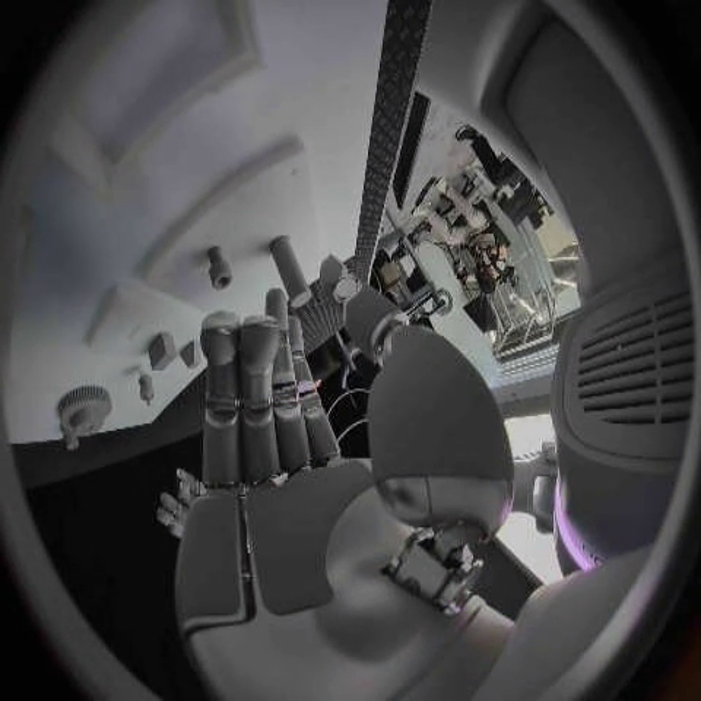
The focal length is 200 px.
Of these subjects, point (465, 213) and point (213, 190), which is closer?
point (213, 190)

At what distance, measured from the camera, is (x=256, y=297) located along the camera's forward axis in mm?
182

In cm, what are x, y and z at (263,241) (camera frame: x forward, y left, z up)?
(13.0, 6.1, 6.4)

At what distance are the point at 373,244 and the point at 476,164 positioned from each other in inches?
98.39

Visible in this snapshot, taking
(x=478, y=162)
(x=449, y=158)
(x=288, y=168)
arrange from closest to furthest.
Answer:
(x=288, y=168)
(x=449, y=158)
(x=478, y=162)

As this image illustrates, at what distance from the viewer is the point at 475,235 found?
5.987ft

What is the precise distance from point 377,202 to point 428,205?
83.49 inches

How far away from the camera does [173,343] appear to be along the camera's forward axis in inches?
5.53

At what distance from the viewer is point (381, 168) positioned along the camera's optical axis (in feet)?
0.475

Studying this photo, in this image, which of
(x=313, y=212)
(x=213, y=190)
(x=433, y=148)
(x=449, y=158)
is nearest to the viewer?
(x=213, y=190)

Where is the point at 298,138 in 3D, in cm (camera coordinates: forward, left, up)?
(8.1, 2.6, 9.2)

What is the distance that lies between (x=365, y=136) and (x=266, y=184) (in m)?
0.071

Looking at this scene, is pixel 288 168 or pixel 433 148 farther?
pixel 433 148

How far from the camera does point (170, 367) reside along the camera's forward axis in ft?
0.545

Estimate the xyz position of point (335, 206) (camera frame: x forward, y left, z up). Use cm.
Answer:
(14.8, 0.9, 9.6)

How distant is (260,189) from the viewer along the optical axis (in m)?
0.093

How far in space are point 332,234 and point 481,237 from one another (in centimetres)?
245.9

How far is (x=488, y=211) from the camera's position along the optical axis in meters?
1.620

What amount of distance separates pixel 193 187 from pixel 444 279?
2.901 metres

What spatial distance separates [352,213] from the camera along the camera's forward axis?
0.173m

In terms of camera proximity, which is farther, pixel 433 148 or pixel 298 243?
pixel 433 148

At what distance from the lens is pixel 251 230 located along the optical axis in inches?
4.50

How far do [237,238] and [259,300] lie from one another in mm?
81
